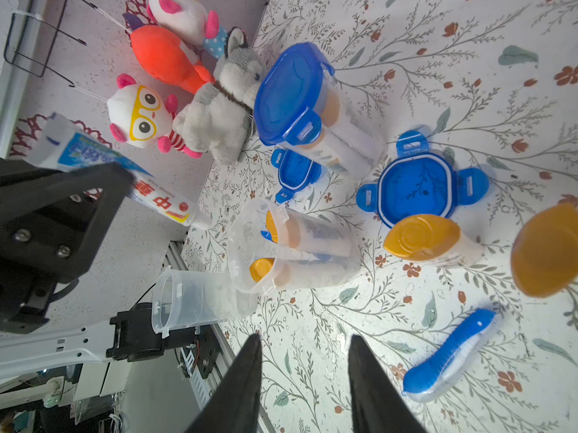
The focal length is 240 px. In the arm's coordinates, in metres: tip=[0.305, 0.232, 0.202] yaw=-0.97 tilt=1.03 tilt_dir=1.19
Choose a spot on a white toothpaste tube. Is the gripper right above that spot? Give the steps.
White toothpaste tube: pixel (65, 149)
Going straight down, the gripper lands at: (443, 322)
Error right in the image ≈ -0.100 m
Error up in the image ≈ 0.087 m
Image right, in the arm's axes = (cos(yaw), sin(yaw)) = (cos(-0.97), sin(-0.97)) = (0.565, -0.825)
Image up, in the arm's axes = (-sin(yaw), cos(yaw)) = (0.825, 0.565)
Move = error right · image right + error up · image up = -0.100 · (0.565, -0.825) + 0.087 · (0.825, 0.565) = (0.015, 0.132) m
Target = tip + move = (0.305, 0.232) + (0.015, 0.132) = (0.320, 0.364) m
Length of the move = √(0.015² + 0.132²) = 0.133 m
Lined up (within 0.02 m)? 0.133 ≥ 0.02, so no
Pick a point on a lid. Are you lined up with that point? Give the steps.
Lid: pixel (552, 244)
Going straight down, the gripper lands at: (443, 322)
Error right in the image ≈ 0.080 m
Error up in the image ≈ 0.040 m
Image right, in the arm's axes = (cos(yaw), sin(yaw)) = (cos(-0.97), sin(-0.97)) = (0.565, -0.825)
Image up, in the arm's axes = (-sin(yaw), cos(yaw)) = (0.825, 0.565)
Move = error right · image right + error up · image up = 0.080 · (0.565, -0.825) + 0.040 · (0.825, 0.565) = (0.078, -0.043) m
Target = tip + move = (0.305, 0.232) + (0.078, -0.043) = (0.383, 0.189) m
Length of the move = √(0.078² + (-0.043)²) = 0.089 m
Lined up (within 0.02 m)? 0.089 ≥ 0.02, so no
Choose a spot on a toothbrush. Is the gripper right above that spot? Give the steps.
Toothbrush: pixel (431, 377)
Going straight down, the gripper lands at: (443, 322)
Error right in the image ≈ -0.012 m
Error up in the image ≈ -0.043 m
Image right, in the arm's axes = (cos(yaw), sin(yaw)) = (cos(-0.97), sin(-0.97)) = (0.565, -0.825)
Image up, in the arm's axes = (-sin(yaw), cos(yaw)) = (0.825, 0.565)
Move = error right · image right + error up · image up = -0.012 · (0.565, -0.825) + (-0.043) · (0.825, 0.565) = (-0.042, -0.014) m
Target = tip + move = (0.305, 0.232) + (-0.042, -0.014) = (0.263, 0.218) m
Length of the move = √((-0.042)² + (-0.014)²) = 0.044 m
Lined up (within 0.02 m)? 0.044 ≥ 0.02, so no
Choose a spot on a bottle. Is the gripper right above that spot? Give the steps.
Bottle: pixel (427, 239)
Going straight down, the gripper lands at: (443, 322)
Error right in the image ≈ 0.030 m, after correcting for the viewing angle (in raw pixels, the point is left of the landing spot)
Error up in the image ≈ 0.049 m
Image right, in the arm's axes = (cos(yaw), sin(yaw)) = (cos(-0.97), sin(-0.97)) = (0.565, -0.825)
Image up, in the arm's axes = (-sin(yaw), cos(yaw)) = (0.825, 0.565)
Move = error right · image right + error up · image up = 0.030 · (0.565, -0.825) + 0.049 · (0.825, 0.565) = (0.057, 0.003) m
Target = tip + move = (0.305, 0.232) + (0.057, 0.003) = (0.362, 0.235) m
Length of the move = √(0.057² + 0.003²) = 0.057 m
Lined up (within 0.02 m)? 0.057 ≥ 0.02, so no
